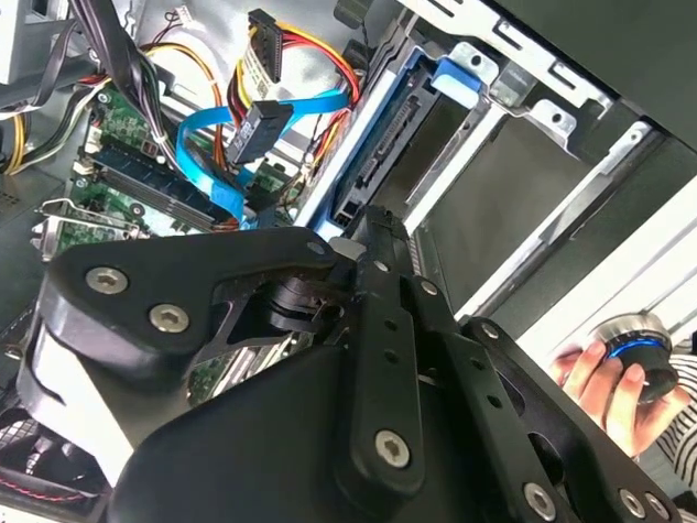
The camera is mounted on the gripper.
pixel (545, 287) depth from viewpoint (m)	0.172
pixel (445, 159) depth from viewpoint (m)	0.168
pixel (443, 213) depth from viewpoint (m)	0.317
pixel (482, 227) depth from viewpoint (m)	0.252
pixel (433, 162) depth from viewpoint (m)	0.168
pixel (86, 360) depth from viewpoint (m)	0.065
